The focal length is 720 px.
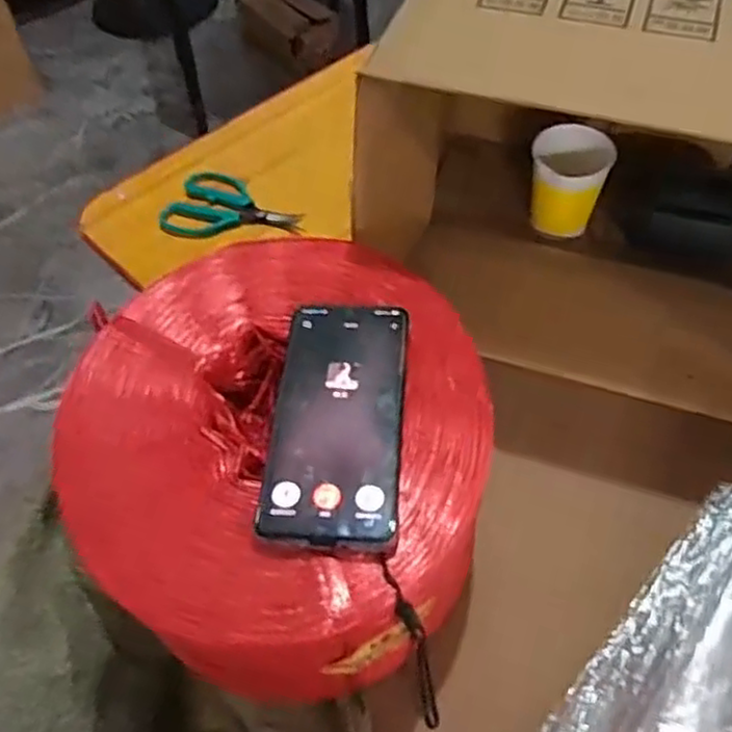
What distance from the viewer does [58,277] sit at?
1762 millimetres

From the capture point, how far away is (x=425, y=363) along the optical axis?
0.460 m

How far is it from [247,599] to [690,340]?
405mm

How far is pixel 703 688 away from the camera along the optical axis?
431mm

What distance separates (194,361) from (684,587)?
35.2 cm

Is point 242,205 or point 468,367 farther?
point 242,205

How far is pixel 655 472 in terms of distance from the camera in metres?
0.570

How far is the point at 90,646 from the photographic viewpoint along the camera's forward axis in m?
0.626

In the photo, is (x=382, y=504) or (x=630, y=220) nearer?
(x=382, y=504)

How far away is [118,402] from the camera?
0.450m

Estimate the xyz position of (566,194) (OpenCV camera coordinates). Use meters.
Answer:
(0.181, -0.154, 0.652)

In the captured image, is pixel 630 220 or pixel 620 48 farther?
pixel 630 220

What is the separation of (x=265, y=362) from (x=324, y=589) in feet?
0.548

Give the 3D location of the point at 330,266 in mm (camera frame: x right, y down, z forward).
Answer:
(-25, -70, 511)

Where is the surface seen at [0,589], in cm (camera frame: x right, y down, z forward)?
(-31.4, 19.2, 62.1)

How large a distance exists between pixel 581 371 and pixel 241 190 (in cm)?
43.3

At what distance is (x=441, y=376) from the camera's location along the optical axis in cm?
45.3

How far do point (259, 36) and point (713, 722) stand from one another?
2449 mm

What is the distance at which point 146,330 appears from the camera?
491 millimetres

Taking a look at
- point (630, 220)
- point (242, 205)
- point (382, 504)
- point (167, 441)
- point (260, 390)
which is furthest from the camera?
point (242, 205)

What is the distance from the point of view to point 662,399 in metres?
0.574

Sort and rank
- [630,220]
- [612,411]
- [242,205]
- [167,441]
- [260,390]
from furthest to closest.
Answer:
[242,205] > [630,220] > [612,411] > [260,390] > [167,441]
